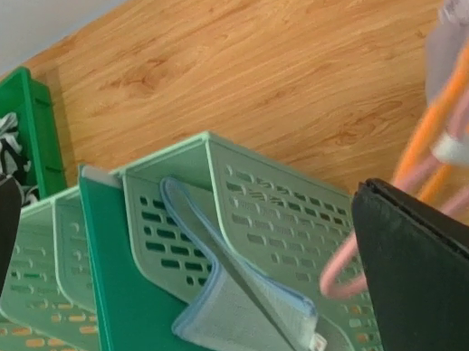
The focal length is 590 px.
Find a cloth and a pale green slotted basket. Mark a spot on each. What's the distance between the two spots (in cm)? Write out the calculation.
Cloth: pixel (248, 319), depth ≈ 45.7 cm
Pale green slotted basket: pixel (284, 213), depth ≈ 48.0 cm
Difference in the image plane ≈ 8.6 cm
Depth difference = 48.0 − 45.7 = 2.3 cm
Distance = √(difference in the image plane² + depth difference²) = √(8.6² + 2.3²) = 8.9 cm
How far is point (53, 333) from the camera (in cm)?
54.5
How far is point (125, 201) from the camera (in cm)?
44.9
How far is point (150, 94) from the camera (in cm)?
84.8
